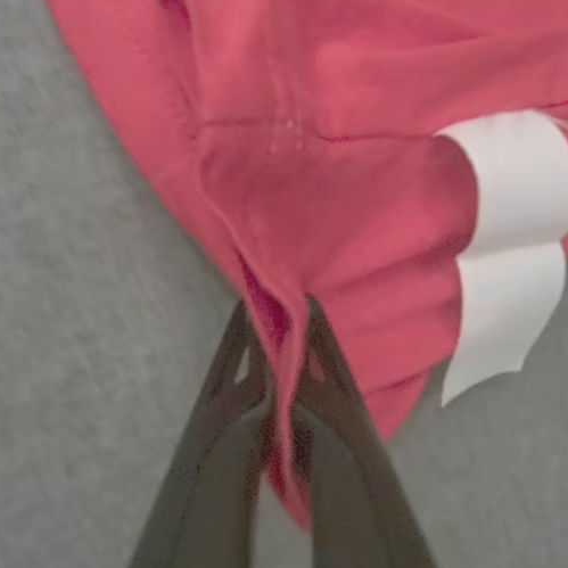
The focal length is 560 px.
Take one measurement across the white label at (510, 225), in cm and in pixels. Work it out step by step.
Real size ≈ 5.9 cm
Opposite edges: (510, 113), (512, 372)
Apparent size = √((512 − 510)² + (372 − 113)²) = 259 px
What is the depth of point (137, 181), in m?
0.109
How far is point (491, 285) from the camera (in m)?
0.116
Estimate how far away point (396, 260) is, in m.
0.114
